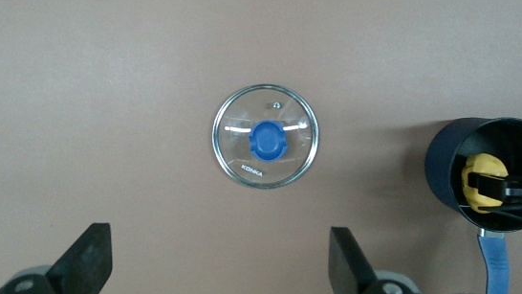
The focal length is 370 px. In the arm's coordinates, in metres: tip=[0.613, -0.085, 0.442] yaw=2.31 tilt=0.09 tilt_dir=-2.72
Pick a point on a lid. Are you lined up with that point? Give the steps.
Lid: pixel (265, 135)
Where the gripper would land: (230, 145)
Error right in the image ≈ 0.053 m
Error up in the image ≈ 0.019 m
Image right, in the arm's axes = (cos(yaw), sin(yaw)) = (cos(2.31), sin(2.31)) = (-0.674, 0.739)
Image up, in the arm's axes = (-sin(yaw), cos(yaw)) = (-0.739, -0.674)
Move = error right × image right + error up × image up = 0.053 × (-0.674, 0.739) + 0.019 × (-0.739, -0.674) = (-0.050, 0.026) m
New position = tip + move = (0.613, -0.085) + (-0.050, 0.026) = (0.563, -0.059) m
Distance to move = √((-0.050)² + 0.026²) = 0.056 m
Lined up (within 0.02 m)? 0.056 ≥ 0.02, so no
